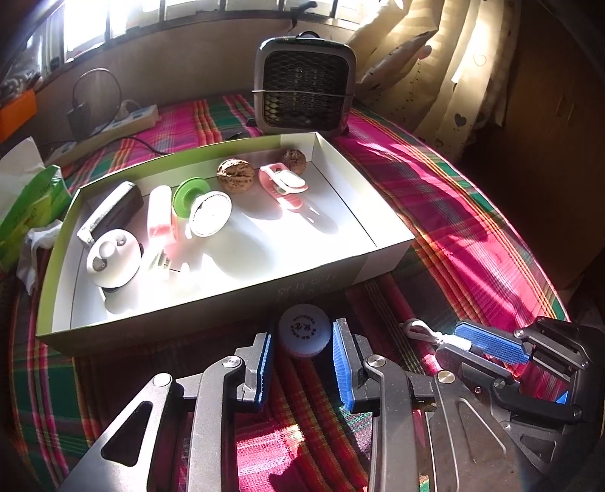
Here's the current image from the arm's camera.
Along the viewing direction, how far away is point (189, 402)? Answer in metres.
0.062 metres.

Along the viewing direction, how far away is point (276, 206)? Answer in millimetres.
Around 184 millimetres.

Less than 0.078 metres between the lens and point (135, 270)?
no

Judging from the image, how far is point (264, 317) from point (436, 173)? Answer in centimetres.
Estimated: 29.2 centimetres.

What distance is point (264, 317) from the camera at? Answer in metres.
Point (264, 317) sits about 0.127 metres away.

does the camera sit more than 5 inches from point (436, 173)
yes

